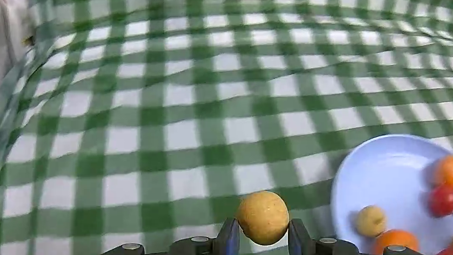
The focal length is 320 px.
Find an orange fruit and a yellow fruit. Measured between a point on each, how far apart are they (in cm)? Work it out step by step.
Orange fruit: pixel (395, 236), depth ≈ 23.2 cm
Yellow fruit: pixel (263, 217), depth ≈ 14.7 cm
Difference across the image ≈ 11.2 cm
Depth difference = 23.2 - 14.7 = 8.5 cm
Straight-line distance = √(difference across the image² + depth difference²) = √(11.2² + 8.5²) = 14.1 cm
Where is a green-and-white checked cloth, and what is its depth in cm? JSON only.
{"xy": [234, 25], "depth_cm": 45.7}
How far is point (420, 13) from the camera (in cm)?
57.4
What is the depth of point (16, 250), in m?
0.194
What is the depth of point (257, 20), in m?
0.473
